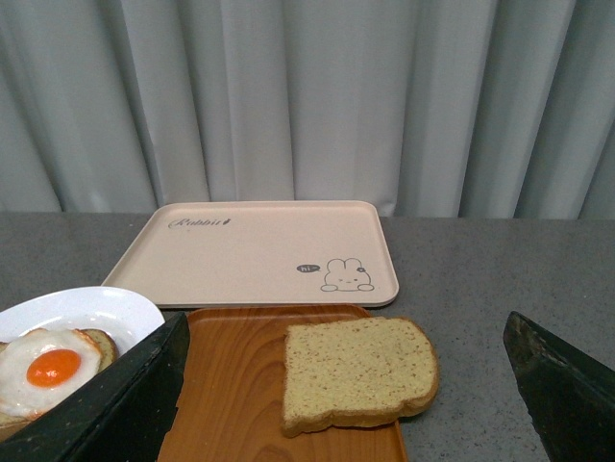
In a left-to-right scan of the image, is the plate seen at 118,312 met before or after the midpoint?
Answer:
before
To set a cup down as far from the plate seen at 118,312 as possible, which side of the image should it go on, right or left?
Answer:
right
